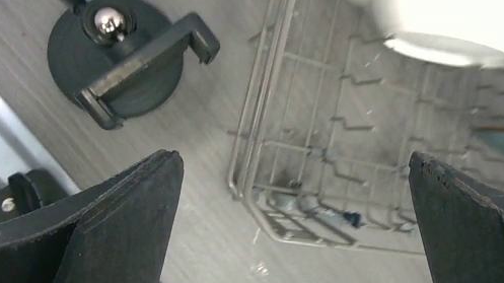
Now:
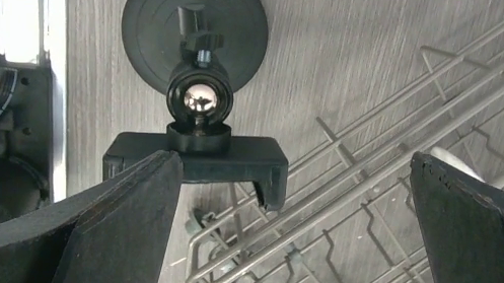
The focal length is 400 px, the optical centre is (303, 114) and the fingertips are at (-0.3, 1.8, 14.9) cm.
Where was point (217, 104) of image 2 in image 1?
[123, 17]
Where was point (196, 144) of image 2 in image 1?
[127, 46]
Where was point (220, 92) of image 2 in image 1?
[118, 8]
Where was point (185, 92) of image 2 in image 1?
[95, 26]
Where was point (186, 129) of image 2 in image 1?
[112, 44]
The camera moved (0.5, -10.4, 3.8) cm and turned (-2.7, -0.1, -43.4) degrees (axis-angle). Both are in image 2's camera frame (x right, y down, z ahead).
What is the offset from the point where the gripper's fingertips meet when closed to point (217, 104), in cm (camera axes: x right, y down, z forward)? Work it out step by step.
Same point in image 1: (123, 17)
Lens distortion: small
Without the rotation = (123, 17) rotated by (2.7, 0.1, 43.4) degrees = (245, -101)
Parallax in y = -101 − 104 = -205 px
Pixels from centre = -101 − 114 = -215 px
Depth = (focal length × move down − pixels from centre × move ahead) ÷ parallax = (400 × (-10.4) − (-215) × 3.8) ÷ (-205) = (-4160 − (-817)) ÷ (-205) = -3343 ÷ (-205) = 16.3 cm
Right of the camera = (x − centre x) × depth ÷ focal length = (217 − 303) × 16.3 ÷ 400 = -3.5 cm
Down from the camera = (y − centre y) × depth ÷ focal length = (104 − 114) × 16.3 ÷ 400 = -0.4 cm
Offset = (right, down, depth) − fingertips = (-3.5, -0.4, 16.3) − (-0.3, 1.8, 14.9) = (-3.2, -2.2, 1.4) cm
Between the fingers? no
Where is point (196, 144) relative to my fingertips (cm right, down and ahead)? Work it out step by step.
Same point in image 1: (127, 46)
Lens distortion: small
Without the rotation = (127, 46) rotated by (2.7, 0.1, 43.4) degrees = (228, -76)
Parallax in y = -76 − 144 = -220 px
Pixels from centre = -76 − 114 = -190 px
Depth = (focal length × move down − pixels from centre × move ahead) ÷ parallax = (400 × (-10.4) − (-190) × 3.8) ÷ (-220) = (-4160 − (-722)) ÷ (-220) = -3438 ÷ (-220) = 15.6 cm
Right of the camera = (x − centre x) × depth ÷ focal length = (196 − 303) × 15.6 ÷ 400 = -4.2 cm
Down from the camera = (y − centre y) × depth ÷ focal length = (144 − 114) × 15.6 ÷ 400 = 1.2 cm
Offset = (right, down, depth) − fingertips = (-4.2, 1.2, 15.6) − (-0.3, 1.8, 14.9) = (-3.9, -0.6, 0.7) cm
Between the fingers? maybe
